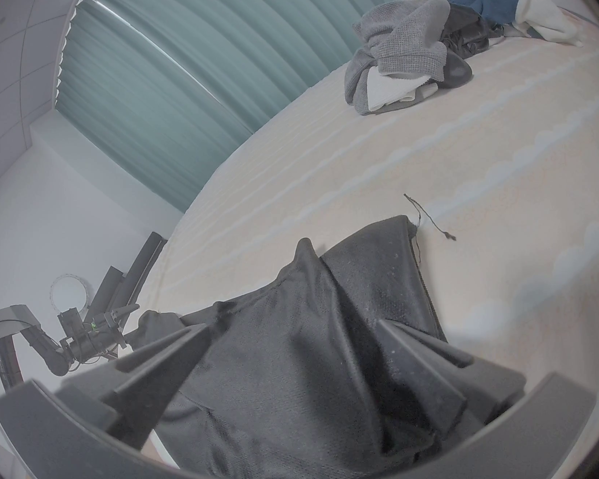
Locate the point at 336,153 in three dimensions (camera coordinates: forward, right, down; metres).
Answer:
(0.246, 0.053, -0.120)

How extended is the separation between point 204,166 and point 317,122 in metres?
1.78

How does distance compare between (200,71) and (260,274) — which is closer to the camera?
(260,274)

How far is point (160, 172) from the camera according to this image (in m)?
1.76

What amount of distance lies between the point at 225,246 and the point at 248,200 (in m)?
0.11

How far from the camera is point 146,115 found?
4.163 ft

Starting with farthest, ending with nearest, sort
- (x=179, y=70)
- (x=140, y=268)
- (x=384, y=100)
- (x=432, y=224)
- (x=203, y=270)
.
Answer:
(x=140, y=268) → (x=179, y=70) → (x=203, y=270) → (x=384, y=100) → (x=432, y=224)

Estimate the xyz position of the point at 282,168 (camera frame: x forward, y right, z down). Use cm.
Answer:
(34.9, -3.1, -13.8)

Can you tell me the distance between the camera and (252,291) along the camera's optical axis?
0.19 m

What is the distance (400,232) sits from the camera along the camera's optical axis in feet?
0.38

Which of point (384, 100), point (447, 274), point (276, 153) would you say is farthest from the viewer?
point (276, 153)

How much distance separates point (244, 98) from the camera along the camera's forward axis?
48.42 inches

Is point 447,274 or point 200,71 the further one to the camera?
point 200,71

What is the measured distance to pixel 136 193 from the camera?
1.79m

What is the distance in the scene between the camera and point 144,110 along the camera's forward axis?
4.028ft

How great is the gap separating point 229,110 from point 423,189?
1.71m

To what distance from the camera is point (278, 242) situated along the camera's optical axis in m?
0.22

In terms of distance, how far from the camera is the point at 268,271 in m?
0.20

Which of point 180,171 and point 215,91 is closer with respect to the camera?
point 215,91

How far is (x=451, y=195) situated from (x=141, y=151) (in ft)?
8.34

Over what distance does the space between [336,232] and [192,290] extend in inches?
11.88

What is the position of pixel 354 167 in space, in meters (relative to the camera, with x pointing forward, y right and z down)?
(0.202, 0.063, -0.082)

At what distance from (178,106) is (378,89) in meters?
1.87
